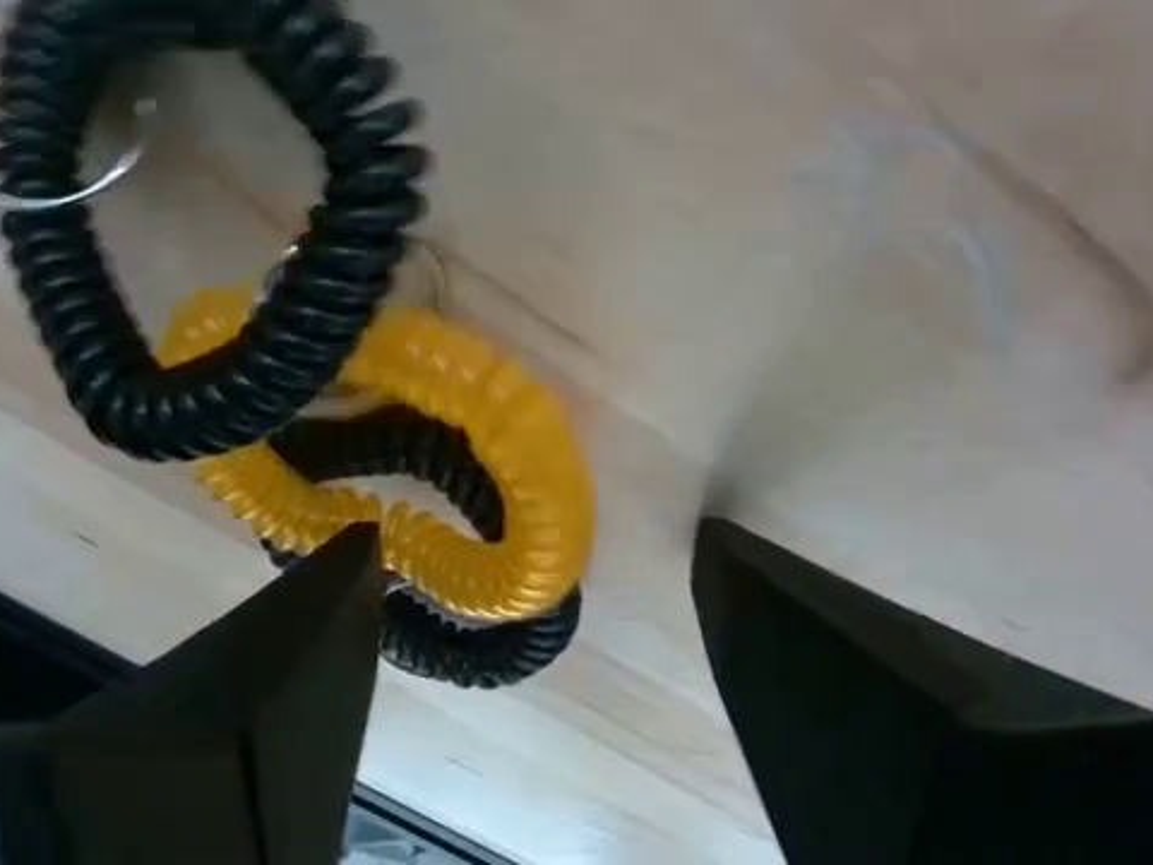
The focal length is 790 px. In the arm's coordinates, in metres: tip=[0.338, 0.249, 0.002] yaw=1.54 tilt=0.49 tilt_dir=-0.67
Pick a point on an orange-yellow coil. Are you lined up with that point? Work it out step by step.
Orange-yellow coil: pixel (544, 481)
Spot straight below the gripper: (556, 561)
Error right in the image ~ -0.002 m
Error up in the image ~ 0.021 m
Image right, in the arm's axes = (cos(yaw), sin(yaw)) = (cos(1.54), sin(1.54)) = (0.031, 1.000)
Image up, in the arm's axes = (-sin(yaw), cos(yaw)) = (-1.000, 0.031)
Move = error right * image right + error up * image up = -0.002 * (0.031, 1.000) + 0.021 * (-1.000, 0.031) = (-0.021, -0.001) m
New position = tip + move = (0.338, 0.249) + (-0.021, -0.001) = (0.317, 0.248) m
Distance to move = sqrt((-0.021)**2 + (-0.001)**2) = 0.021 m
Lined up (within 0.02 m)? 0.021 >= 0.02, so no
